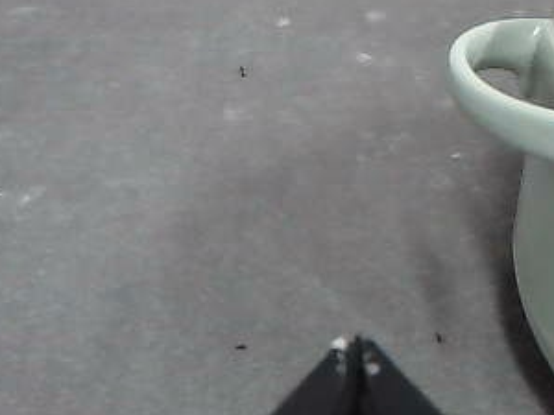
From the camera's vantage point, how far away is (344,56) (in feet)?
1.694

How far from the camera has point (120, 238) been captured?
1.205 feet

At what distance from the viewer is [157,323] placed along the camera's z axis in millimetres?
320

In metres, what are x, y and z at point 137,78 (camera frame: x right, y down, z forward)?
(-0.081, -0.076, 0.502)

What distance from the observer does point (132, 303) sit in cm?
33.0

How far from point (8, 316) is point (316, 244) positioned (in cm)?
12.3

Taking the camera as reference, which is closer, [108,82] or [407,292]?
[407,292]

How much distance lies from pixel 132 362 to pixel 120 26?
0.325m

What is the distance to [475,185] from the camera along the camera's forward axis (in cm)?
38.6

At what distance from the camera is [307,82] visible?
1.603 ft

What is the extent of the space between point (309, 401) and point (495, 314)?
22.0 cm

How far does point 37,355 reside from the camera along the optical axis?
1.017 feet

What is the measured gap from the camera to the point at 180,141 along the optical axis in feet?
1.431

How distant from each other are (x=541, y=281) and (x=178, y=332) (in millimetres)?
135

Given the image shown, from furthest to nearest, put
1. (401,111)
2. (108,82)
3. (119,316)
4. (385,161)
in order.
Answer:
(108,82), (401,111), (385,161), (119,316)

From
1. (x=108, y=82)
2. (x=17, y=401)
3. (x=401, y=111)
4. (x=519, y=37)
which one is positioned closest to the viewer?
(x=519, y=37)

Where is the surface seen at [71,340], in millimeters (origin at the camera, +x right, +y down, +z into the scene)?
(-74, 48, 315)

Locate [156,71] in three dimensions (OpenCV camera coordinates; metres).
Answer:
(-0.072, -0.082, 0.511)

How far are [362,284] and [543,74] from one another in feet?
0.427

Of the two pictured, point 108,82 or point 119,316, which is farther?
point 108,82

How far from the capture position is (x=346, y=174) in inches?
15.81

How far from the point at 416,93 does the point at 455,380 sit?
0.733ft

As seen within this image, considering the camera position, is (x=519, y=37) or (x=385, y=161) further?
(x=385, y=161)
